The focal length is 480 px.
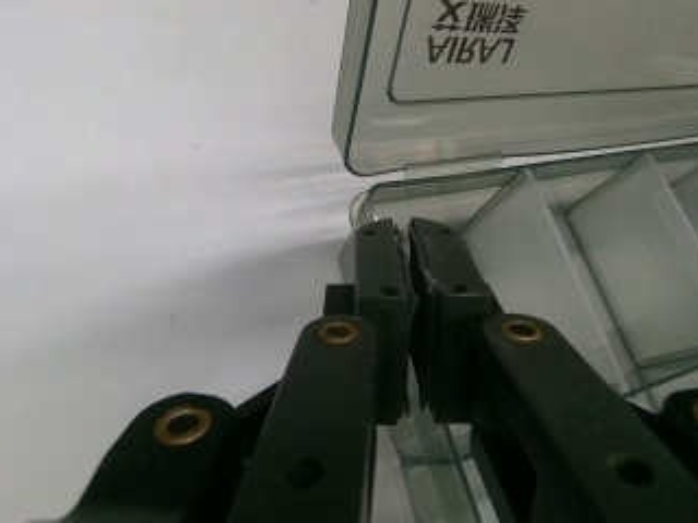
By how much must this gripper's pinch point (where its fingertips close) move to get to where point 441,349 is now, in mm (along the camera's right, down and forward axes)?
(1, 13, -29)

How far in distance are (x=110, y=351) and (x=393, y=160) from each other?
0.293ft

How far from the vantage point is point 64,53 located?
157 millimetres

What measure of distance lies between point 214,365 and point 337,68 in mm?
118

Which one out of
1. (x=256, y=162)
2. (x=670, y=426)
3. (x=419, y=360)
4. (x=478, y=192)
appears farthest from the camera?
(x=256, y=162)

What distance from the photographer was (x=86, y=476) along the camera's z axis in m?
0.115

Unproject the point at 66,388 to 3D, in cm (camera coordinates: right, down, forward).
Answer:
(-7.0, 3.2, 12.1)

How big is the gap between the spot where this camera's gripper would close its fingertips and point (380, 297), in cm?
3.0

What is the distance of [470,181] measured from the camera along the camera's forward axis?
127 mm

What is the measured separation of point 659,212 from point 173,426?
14.9 centimetres

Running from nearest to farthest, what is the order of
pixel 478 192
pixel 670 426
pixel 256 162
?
pixel 670 426, pixel 478 192, pixel 256 162

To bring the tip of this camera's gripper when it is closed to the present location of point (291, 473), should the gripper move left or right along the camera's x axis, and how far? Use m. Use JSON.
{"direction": "left", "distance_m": 0.021}

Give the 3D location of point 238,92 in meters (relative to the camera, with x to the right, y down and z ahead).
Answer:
(-0.038, -0.059, 0.167)

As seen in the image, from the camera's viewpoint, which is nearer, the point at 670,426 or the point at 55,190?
the point at 670,426

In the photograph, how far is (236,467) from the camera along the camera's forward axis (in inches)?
2.53

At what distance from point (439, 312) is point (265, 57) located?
0.440ft

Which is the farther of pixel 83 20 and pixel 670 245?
pixel 83 20

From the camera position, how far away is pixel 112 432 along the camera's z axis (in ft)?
0.393

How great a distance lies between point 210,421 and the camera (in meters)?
0.063

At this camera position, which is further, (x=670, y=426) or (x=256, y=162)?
(x=256, y=162)

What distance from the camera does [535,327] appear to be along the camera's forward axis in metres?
0.074

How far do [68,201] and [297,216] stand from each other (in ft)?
0.215

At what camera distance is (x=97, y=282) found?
13.2cm

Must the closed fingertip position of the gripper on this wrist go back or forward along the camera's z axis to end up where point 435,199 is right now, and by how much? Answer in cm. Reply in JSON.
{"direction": "forward", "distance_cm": 1.8}

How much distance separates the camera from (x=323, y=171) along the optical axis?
0.534 feet

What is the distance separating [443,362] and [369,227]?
1.47 inches

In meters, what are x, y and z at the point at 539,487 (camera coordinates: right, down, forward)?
(0.024, 0.028, 0.057)
